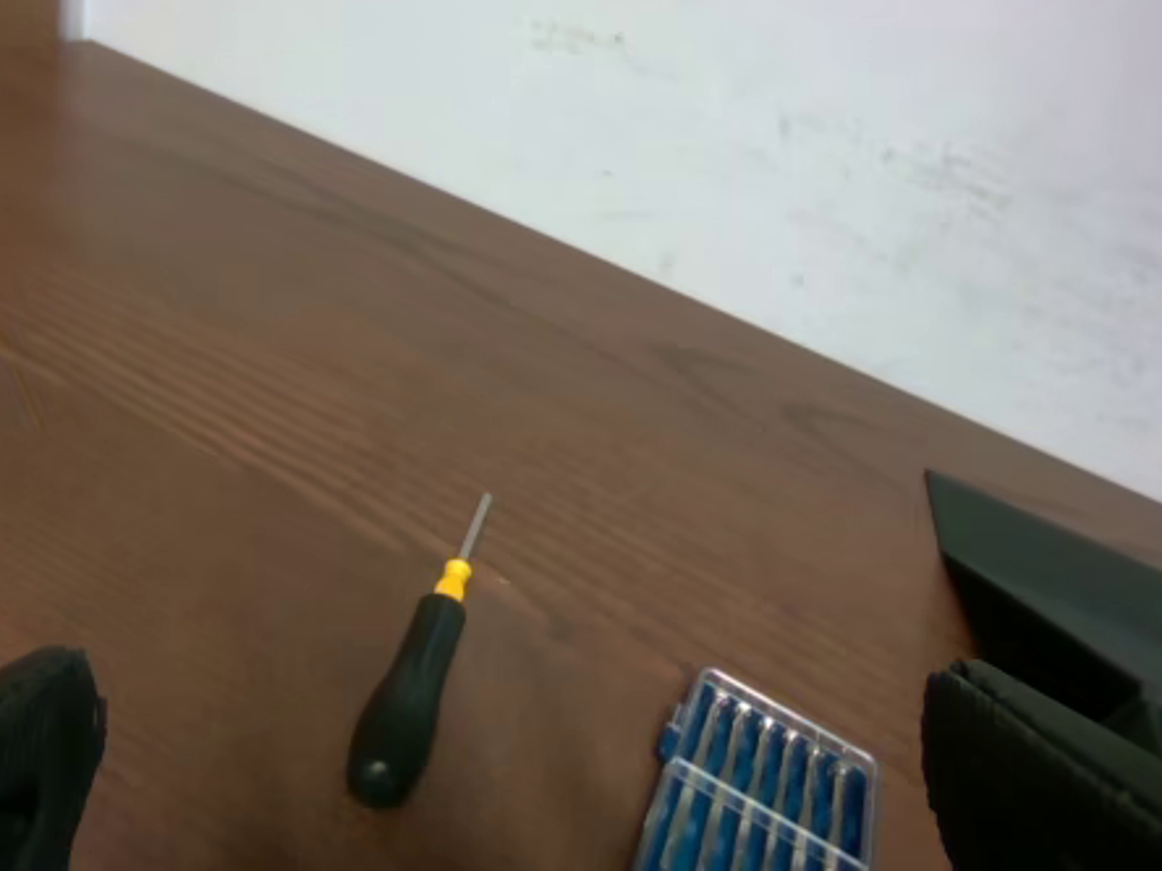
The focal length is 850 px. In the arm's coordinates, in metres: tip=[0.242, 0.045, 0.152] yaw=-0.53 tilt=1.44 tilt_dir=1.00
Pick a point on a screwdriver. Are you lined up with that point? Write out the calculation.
Screwdriver: pixel (401, 712)
Going straight down, the gripper lands: below the picture
Gap right in the picture ≈ 0.009 m
Gap up in the picture ≈ 0.101 m
Picture right, in the arm's axes = (cos(yaw), sin(yaw)) = (cos(-0.53), sin(-0.53)) = (0.863, -0.506)
Picture up, in the arm's axes = (-sin(yaw), cos(yaw)) = (0.506, 0.863)
Move = gap right × picture right + gap up × picture up = 0.009 × (0.863, -0.506) + 0.101 × (0.506, 0.863) = (0.059, 0.083) m
Goal = tip + move = (0.242, 0.045) + (0.059, 0.083) = (0.301, 0.128) m
Distance to move = √(0.059² + 0.083²) = 0.102 m
Lined up (within 0.02 m)? 0.102 ≥ 0.02, so no
